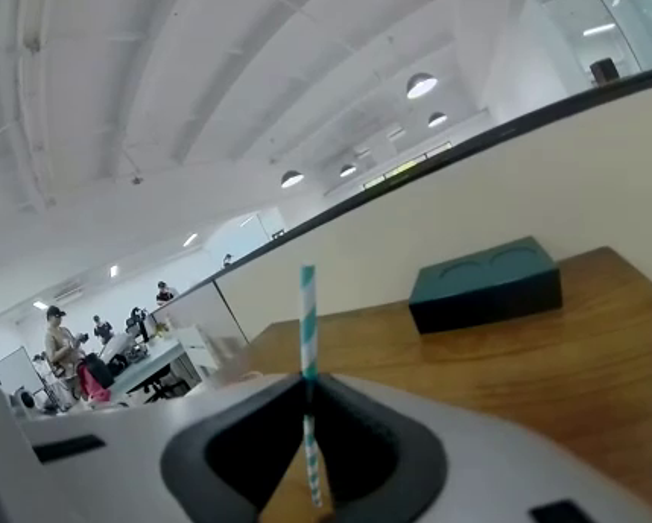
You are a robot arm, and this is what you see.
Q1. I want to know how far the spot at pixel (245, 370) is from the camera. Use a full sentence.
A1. As far as I can tell, the spot at pixel (245, 370) is 0.57 meters from the camera.

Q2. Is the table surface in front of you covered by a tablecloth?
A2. No, the wooden surface is bare.

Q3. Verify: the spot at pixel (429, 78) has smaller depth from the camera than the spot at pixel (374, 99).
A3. yes

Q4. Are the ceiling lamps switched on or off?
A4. Switched on

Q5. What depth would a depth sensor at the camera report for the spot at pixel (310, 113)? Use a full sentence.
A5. The camera's distance to the spot at pixel (310, 113) comes out to 4.20 meters.

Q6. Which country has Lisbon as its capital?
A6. Lisbon is the capital of Portugal.

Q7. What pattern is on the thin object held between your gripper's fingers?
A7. Diagonal stripes

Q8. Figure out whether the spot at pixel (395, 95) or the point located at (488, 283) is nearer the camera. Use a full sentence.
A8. Comparing the point located at (488, 283) and the spot at pixel (395, 95), the smaller distance from the camera belongs to the point located at (488, 283).

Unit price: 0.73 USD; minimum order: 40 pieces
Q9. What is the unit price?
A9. The unit price is 0.73 USD.

